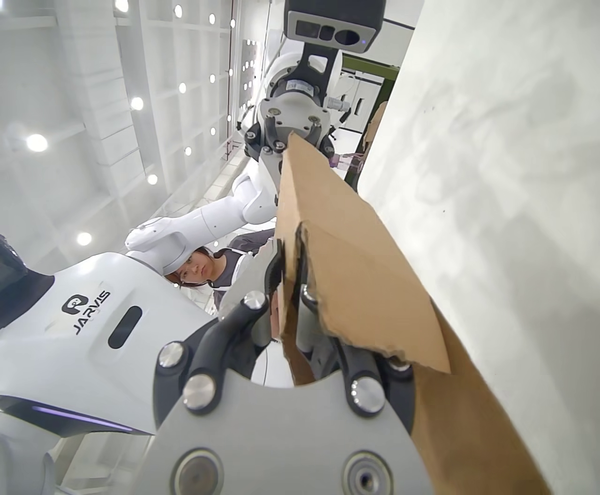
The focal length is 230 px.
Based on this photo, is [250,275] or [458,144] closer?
[250,275]

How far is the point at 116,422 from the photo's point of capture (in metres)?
0.306

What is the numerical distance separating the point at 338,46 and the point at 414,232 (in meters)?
0.249

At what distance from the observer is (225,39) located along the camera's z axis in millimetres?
5871

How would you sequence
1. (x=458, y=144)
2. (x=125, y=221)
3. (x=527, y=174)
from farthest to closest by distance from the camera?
(x=125, y=221)
(x=458, y=144)
(x=527, y=174)

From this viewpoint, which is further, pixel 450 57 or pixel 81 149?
pixel 81 149

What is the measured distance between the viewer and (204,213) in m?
0.545

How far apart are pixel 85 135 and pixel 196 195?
2851mm

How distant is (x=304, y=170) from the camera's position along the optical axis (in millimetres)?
121

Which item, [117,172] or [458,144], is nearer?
[458,144]

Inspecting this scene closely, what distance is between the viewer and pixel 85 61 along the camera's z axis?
3173 millimetres

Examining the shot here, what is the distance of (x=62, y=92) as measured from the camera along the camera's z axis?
3092 millimetres

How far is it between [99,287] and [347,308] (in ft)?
1.421

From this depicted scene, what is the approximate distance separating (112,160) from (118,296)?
5.119 metres

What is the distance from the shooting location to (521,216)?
162 mm

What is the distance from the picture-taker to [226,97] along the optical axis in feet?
22.065

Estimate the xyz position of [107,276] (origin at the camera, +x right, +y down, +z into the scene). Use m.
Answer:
(-0.319, 0.069, 0.372)

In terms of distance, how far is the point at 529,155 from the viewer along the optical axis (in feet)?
0.529

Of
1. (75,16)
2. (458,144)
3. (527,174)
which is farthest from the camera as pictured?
(75,16)

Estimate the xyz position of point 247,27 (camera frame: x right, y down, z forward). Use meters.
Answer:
(-1.217, -5.719, 5.827)

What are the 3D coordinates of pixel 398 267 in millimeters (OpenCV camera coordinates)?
(46, 14, 95)

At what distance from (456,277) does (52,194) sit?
16.864 ft

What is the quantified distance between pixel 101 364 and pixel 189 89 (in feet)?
21.781
